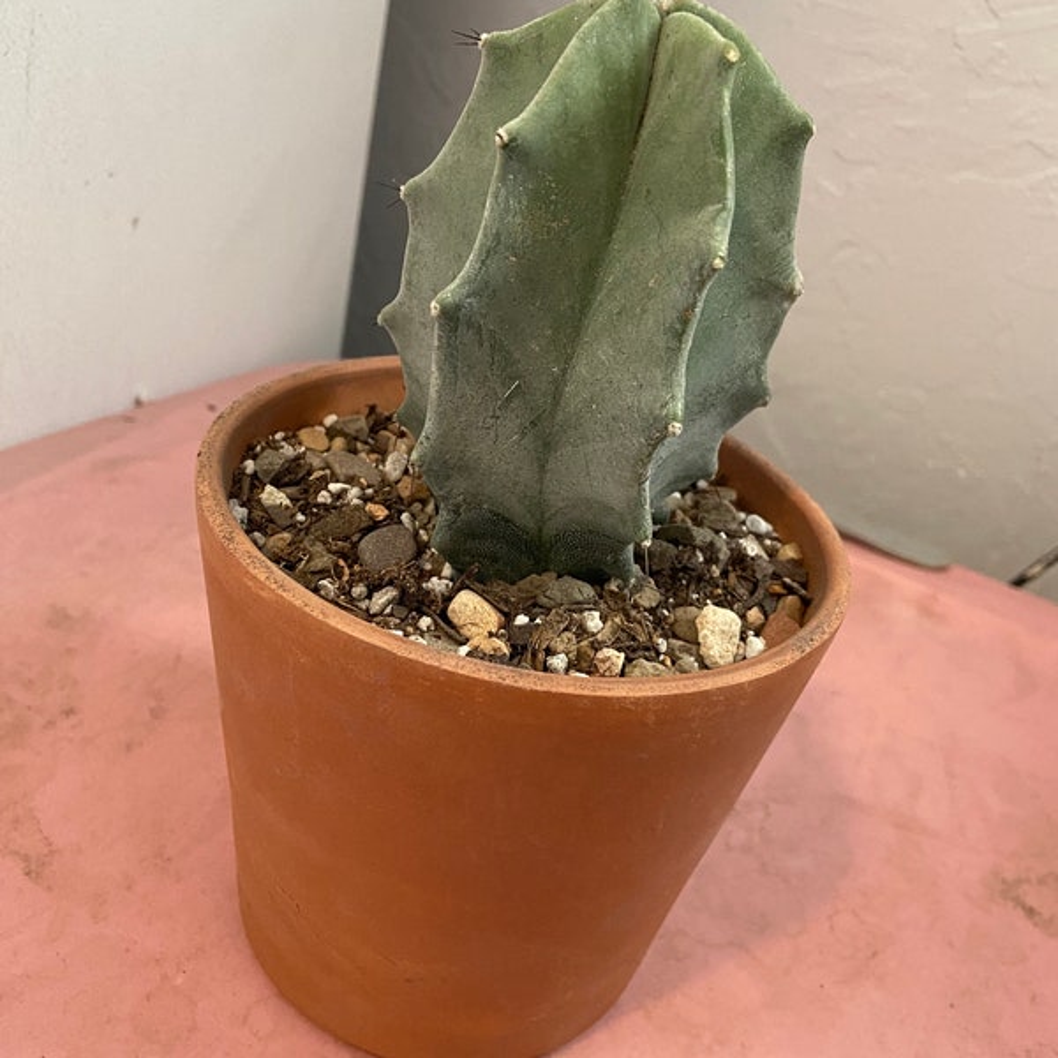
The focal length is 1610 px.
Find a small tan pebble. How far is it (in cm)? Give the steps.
Location: (718, 635)
Edges: (718, 607), (718, 667)
Size in the image = 667 - 607 = 60 px
Real size ≈ 1.1 cm
Depth = focal length * real size / size in the image = 1610 * 1.1 / 60 = 29.5 cm
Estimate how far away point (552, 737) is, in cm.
25.3
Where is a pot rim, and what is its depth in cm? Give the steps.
Location: (482, 669)
Edges: (196, 494), (826, 642)
Size in the image = sqrt((826 - 196)^2 + (642 - 494)^2) = 647 px
Real size ≈ 10.8 cm
Depth = focal length * real size / size in the image = 1610 * 10.8 / 647 = 26.9 cm
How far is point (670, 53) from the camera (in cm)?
25.4
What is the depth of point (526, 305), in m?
0.262
